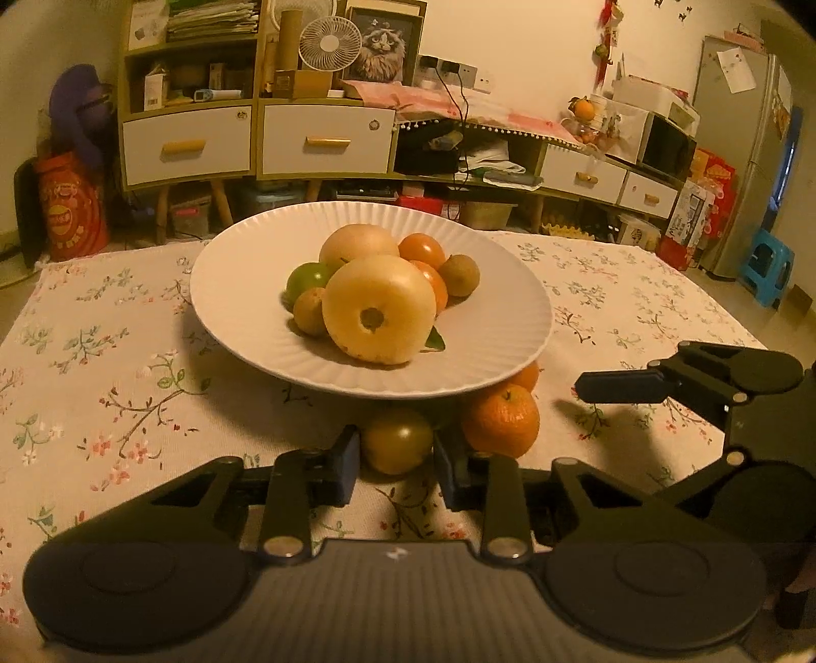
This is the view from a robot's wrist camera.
width (the large pale yellow fruit at [378, 300]): 5.1 cm
the white fluted plate at [500, 328] vs the tangerine at [503, 419] farther: the white fluted plate
the yellow-green tomato at [398, 440] est. width: 3.0 cm
Euclidean the large pale yellow fruit at [378, 300]–the white fluted plate at [500, 328]: 8.5 cm
